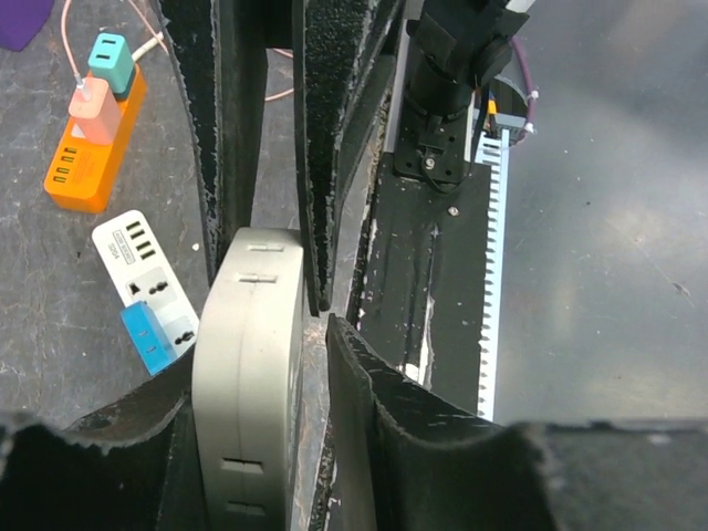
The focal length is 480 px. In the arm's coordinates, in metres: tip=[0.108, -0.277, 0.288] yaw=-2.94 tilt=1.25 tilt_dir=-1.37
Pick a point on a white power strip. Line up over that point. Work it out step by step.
White power strip: at (144, 260)
Going straight down, the gripper lands at: (281, 326)
Offset right in the image ~ -0.121 m
Offset up in the image ~ 0.119 m
Image right, in the arm's axes = (cos(yaw), sin(yaw)) = (cos(-2.94), sin(-2.94)) = (-0.980, -0.200)
Image up, in the arm's axes = (-sin(yaw), cos(yaw)) = (0.200, -0.980)
Move = offset right * image right + offset up * image up = -0.121 * (-0.980, -0.200) + 0.119 * (0.200, -0.980) = (0.142, -0.092) m
New position = tip + move = (0.108, -0.277) + (0.142, -0.092) = (0.250, -0.369) m
Distance to move = sqrt(0.142**2 + (-0.092)**2) = 0.169 m
Lined up before the move (within 0.02 m)? 0.169 >= 0.02, so no
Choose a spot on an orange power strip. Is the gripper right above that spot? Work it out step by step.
Orange power strip: at (87, 155)
Going straight down, the gripper lands at: (281, 326)
Offset right in the image ~ -0.182 m
Offset up in the image ~ 0.222 m
Image right, in the arm's axes = (cos(yaw), sin(yaw)) = (cos(-2.94), sin(-2.94)) = (-0.980, -0.200)
Image up, in the arm's axes = (-sin(yaw), cos(yaw)) = (0.200, -0.980)
Move = offset right * image right + offset up * image up = -0.182 * (-0.980, -0.200) + 0.222 * (0.200, -0.980) = (0.223, -0.181) m
New position = tip + move = (0.108, -0.277) + (0.223, -0.181) = (0.331, -0.458) m
Distance to move = sqrt(0.223**2 + (-0.181)**2) = 0.287 m
Lined up (within 0.02 m)? 0.287 >= 0.02, so no
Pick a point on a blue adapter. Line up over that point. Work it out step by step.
Blue adapter: at (145, 335)
Going straight down, the gripper lands at: (281, 326)
Offset right in the image ~ -0.096 m
Offset up in the image ~ 0.040 m
Image right, in the arm's axes = (cos(yaw), sin(yaw)) = (cos(-2.94), sin(-2.94)) = (-0.980, -0.200)
Image up, in the arm's axes = (-sin(yaw), cos(yaw)) = (0.200, -0.980)
Move = offset right * image right + offset up * image up = -0.096 * (-0.980, -0.200) + 0.040 * (0.200, -0.980) = (0.102, -0.020) m
New position = tip + move = (0.108, -0.277) + (0.102, -0.020) = (0.210, -0.297) m
Distance to move = sqrt(0.102**2 + (-0.020)**2) = 0.104 m
Lined up before the move (within 0.02 m)? 0.104 >= 0.02, so no
